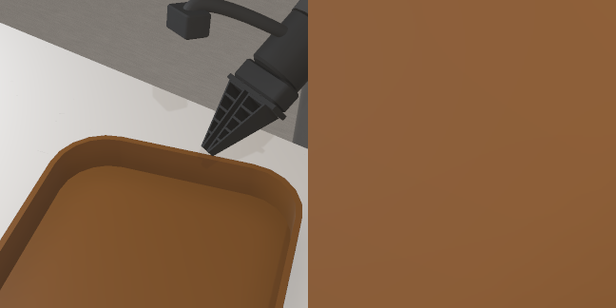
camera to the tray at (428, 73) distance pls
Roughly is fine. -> Its depth is about 9 inches.
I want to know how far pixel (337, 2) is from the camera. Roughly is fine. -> It's roughly 9 inches from the lens.
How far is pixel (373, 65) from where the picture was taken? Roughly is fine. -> It's roughly 9 inches from the lens.
